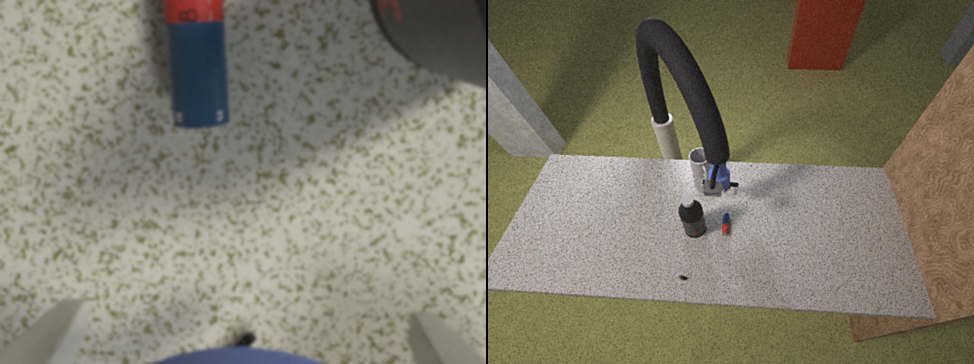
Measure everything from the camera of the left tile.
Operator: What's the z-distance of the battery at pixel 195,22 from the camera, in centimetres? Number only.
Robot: 18.1
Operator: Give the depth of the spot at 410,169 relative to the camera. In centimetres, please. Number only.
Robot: 21.5
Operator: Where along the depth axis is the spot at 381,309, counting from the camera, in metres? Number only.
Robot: 0.233
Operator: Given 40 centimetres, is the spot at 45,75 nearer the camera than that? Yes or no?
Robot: Yes.
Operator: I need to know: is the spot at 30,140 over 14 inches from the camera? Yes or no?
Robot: No.
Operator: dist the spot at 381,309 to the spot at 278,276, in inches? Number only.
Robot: 1.8
